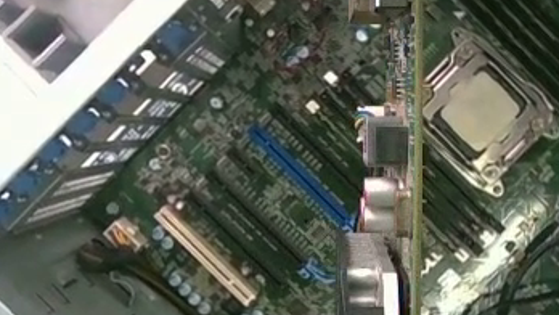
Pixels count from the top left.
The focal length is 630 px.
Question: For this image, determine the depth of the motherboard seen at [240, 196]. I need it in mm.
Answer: 428 millimeters

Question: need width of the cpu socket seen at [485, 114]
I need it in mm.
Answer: 83 millimeters

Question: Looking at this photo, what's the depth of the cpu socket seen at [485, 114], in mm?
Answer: 427 millimeters

